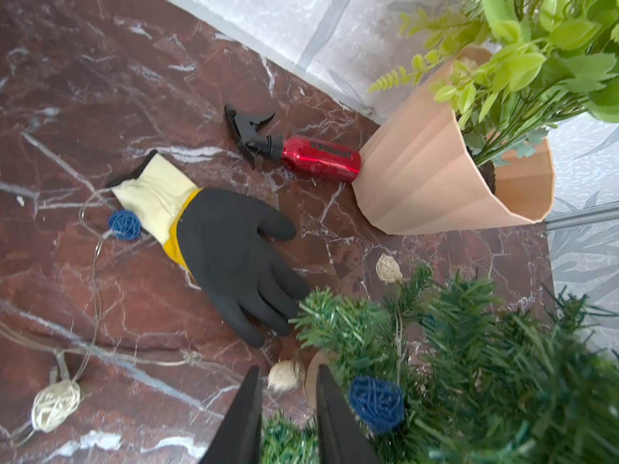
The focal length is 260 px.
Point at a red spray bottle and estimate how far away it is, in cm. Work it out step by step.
Location: (327, 160)
Endpoints: (231, 134), (360, 157)
Size in pixels = sqrt((360 - 231)**2 + (157 - 134)**2) = 131 px
Physical size ~ 17.9 cm
Depth = focal length * physical size / size in pixels = 260 * 17.9 / 131 = 35.5 cm
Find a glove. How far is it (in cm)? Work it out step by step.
Location: (206, 224)
Endpoints: (187, 269), (262, 202)
Size in pixels = sqrt((262 - 187)**2 + (269 - 202)**2) = 101 px
Physical size ~ 11.0 cm
Depth = focal length * physical size / size in pixels = 260 * 11.0 / 101 = 28.3 cm
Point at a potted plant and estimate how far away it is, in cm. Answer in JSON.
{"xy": [575, 60], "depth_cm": 17.5}
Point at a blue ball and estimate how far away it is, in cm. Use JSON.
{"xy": [376, 397], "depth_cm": 16.4}
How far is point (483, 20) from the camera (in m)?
0.239
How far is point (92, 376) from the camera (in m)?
0.236
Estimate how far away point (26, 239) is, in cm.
23.5
